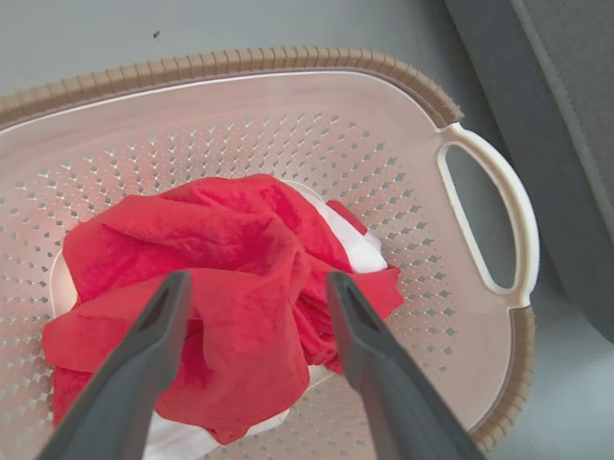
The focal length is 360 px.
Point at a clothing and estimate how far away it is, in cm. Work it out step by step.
Pixel: (234, 231)
Edges: (182, 422), (214, 178)
Size in the image = √((214 - 182)² + (422 - 178)²) = 246 px
Physical size ≈ 14.8 cm
Depth = focal length · physical size / size in the image = 360 · 14.8 / 246 = 21.7 cm
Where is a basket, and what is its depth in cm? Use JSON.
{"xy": [327, 117], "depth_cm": 24.4}
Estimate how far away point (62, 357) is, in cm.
20.9
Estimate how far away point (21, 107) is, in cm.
15.6
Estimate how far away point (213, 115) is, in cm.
21.4
